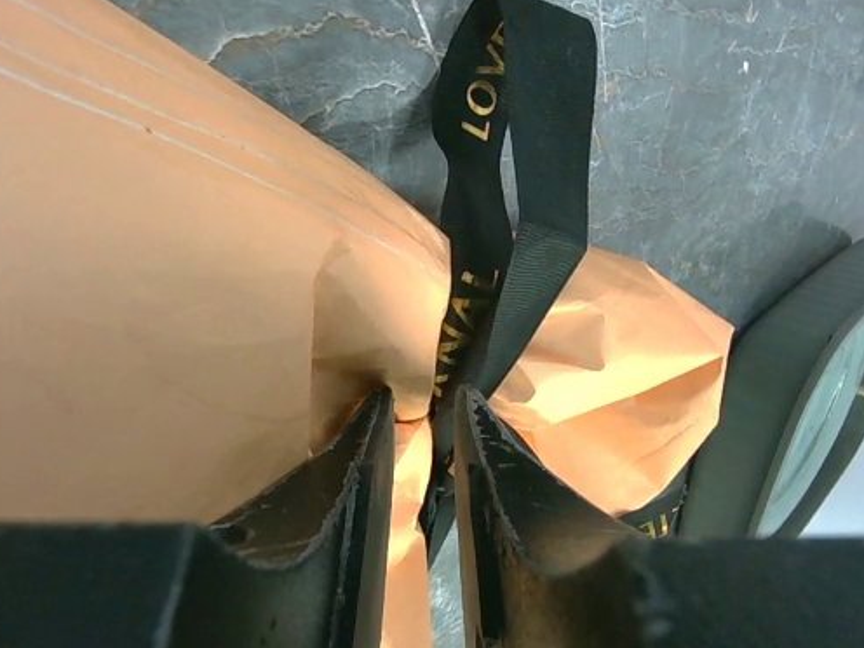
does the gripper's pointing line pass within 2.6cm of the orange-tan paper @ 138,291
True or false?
False
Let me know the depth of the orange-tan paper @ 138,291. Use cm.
12.3cm
